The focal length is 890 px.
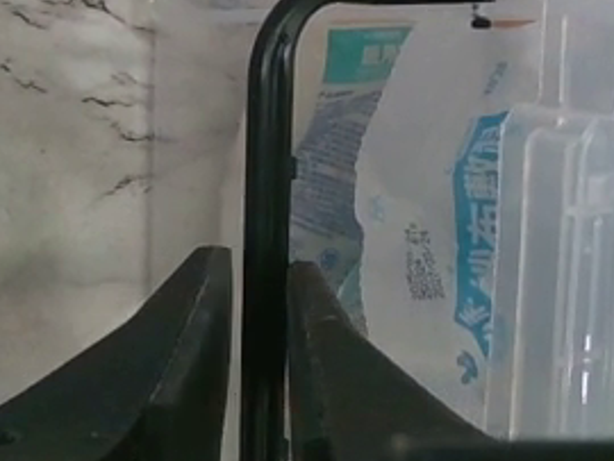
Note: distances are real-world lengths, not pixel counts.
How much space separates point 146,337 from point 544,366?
0.193 ft

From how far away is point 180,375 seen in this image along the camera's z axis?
0.093m

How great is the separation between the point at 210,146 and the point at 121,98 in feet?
0.097

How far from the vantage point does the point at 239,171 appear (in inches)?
9.39

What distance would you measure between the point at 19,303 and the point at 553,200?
0.123 metres

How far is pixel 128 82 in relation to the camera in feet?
0.689

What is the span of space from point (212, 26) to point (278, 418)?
0.110 metres

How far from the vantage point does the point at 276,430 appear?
146mm

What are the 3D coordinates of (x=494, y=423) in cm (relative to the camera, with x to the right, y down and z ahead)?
(2.8, 2.9, 13.5)

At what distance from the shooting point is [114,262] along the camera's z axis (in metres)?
0.214

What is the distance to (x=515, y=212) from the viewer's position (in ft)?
0.422

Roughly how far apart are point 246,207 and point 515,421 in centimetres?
5.2

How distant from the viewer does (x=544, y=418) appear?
131mm

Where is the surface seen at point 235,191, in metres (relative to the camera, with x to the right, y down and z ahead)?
(-0.019, -0.011, 0.239)

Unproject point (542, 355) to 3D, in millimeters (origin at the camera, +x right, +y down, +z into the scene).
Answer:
(34, 18, 129)

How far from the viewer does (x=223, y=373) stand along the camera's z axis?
0.128 m

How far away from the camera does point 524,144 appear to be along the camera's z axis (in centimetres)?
12.8
